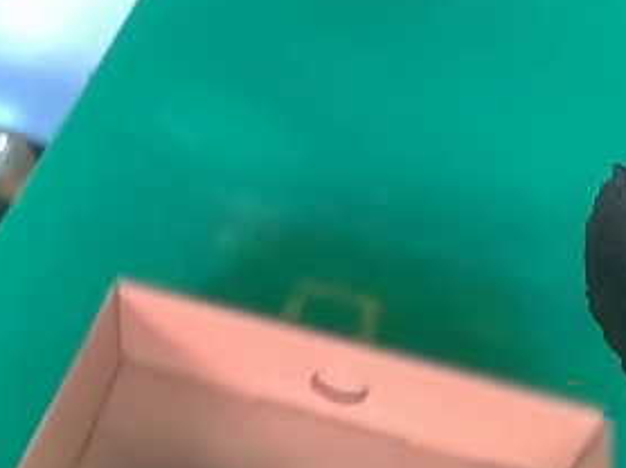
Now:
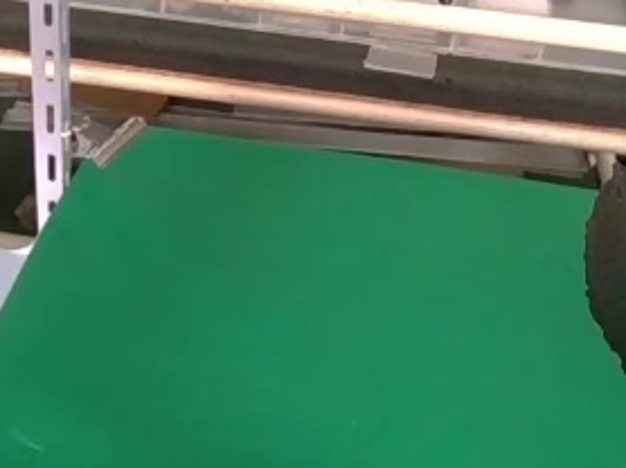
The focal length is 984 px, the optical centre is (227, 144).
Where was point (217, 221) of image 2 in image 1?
out of view
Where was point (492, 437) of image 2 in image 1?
out of view
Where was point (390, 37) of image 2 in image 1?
out of view
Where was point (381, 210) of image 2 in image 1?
out of view
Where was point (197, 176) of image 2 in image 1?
out of view
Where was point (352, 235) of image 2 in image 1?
out of view
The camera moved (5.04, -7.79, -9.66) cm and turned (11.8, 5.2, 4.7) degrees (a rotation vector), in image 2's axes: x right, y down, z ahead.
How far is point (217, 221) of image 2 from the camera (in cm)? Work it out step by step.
In image 1: out of view, so can't triangulate
Depth ≈ 74.3 cm
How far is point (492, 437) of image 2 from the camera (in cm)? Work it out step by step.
In image 1: out of view, so can't triangulate
Depth ≈ 59.1 cm
